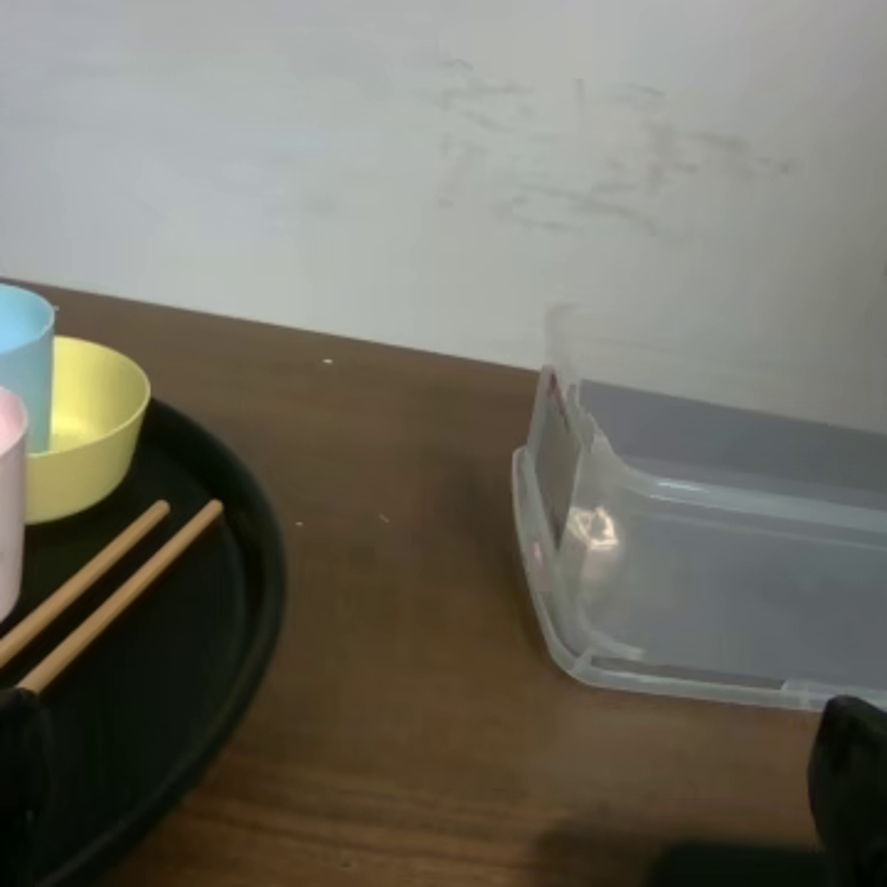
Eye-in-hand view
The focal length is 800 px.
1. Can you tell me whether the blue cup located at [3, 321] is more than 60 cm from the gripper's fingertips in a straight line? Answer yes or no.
no
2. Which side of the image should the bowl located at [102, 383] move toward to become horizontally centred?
right
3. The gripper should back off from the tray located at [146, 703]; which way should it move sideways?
right
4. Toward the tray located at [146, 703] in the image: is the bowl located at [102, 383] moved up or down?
down
